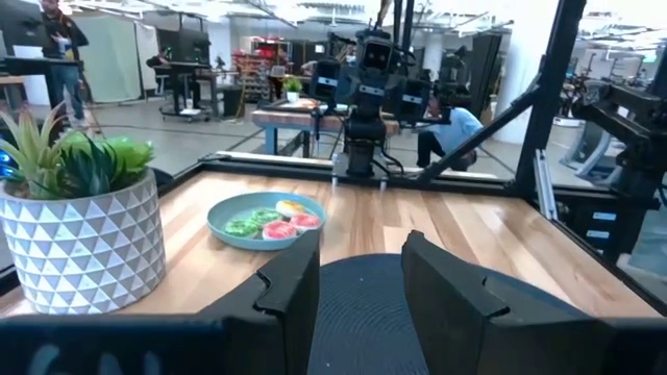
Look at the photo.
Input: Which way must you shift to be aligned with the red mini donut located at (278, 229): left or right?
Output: Left.
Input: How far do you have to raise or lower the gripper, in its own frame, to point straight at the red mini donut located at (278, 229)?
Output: 168 millimetres down.
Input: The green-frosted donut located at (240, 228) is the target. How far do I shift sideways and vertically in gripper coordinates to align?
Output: 149 millimetres left and 162 millimetres down.
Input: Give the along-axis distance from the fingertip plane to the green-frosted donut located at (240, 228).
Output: 342 millimetres.
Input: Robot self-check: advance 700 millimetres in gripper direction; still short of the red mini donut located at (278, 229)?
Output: No.
